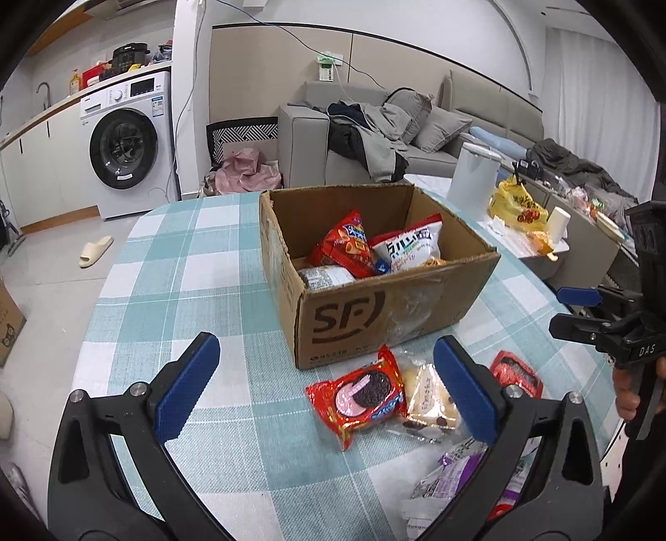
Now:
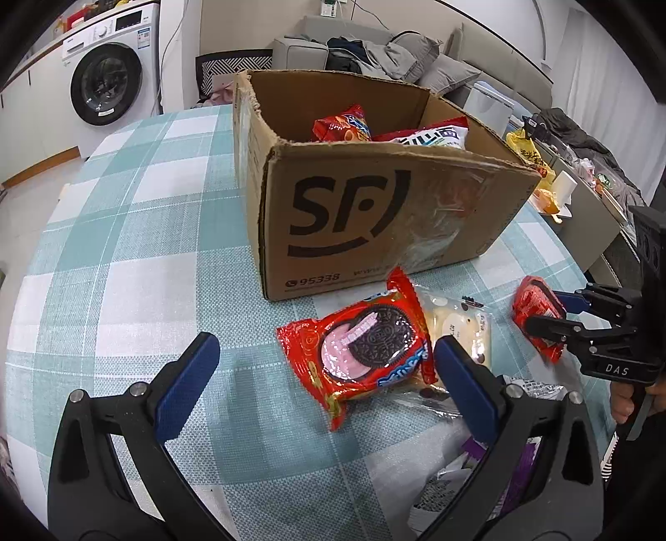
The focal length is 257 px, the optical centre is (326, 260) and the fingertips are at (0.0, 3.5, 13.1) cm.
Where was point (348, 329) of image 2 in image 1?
[352, 385]
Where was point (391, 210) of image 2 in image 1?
[375, 312]
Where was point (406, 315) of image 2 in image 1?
[388, 376]
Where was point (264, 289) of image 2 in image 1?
[296, 363]
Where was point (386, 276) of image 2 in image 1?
[379, 348]
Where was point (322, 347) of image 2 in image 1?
[336, 398]
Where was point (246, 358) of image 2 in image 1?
[285, 407]
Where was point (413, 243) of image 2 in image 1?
[395, 326]
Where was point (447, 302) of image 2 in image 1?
[425, 363]
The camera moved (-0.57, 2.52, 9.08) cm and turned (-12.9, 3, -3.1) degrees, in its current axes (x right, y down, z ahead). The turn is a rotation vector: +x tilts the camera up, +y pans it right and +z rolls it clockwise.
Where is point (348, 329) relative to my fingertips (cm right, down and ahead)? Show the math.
Same point in image 1: (352, 385)
Lens distortion: too large to triangulate
Depth by eye ≈ 14.1 cm
Right of the camera = (x - centre x) · depth / focal length = (348 - 326) · 14.1 / 257 = 1.2 cm
Down from the camera = (y - centre y) · depth / focal length = (329 - 260) · 14.1 / 257 = 3.8 cm
Offset = (right, down, depth) - fingertips = (1.2, 3.8, 14.1) - (0.0, 3.5, 13.1) = (1.2, 0.3, 1.0) cm
Is that point where the fingertips would close? maybe
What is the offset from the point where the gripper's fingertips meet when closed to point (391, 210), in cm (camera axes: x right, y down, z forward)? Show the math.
Same point in image 1: (375, 312)
Lens distortion: too large to triangulate
Depth by eye ≈ 14.0 cm
Right of the camera ≈ 3.7 cm
Down from the camera ≈ -2.8 cm
Offset = (right, down, depth) - fingertips = (3.7, -2.8, 14.0) - (0.0, 3.5, 13.1) = (3.7, -6.3, 0.9) cm
Is that point where the fingertips would close? no
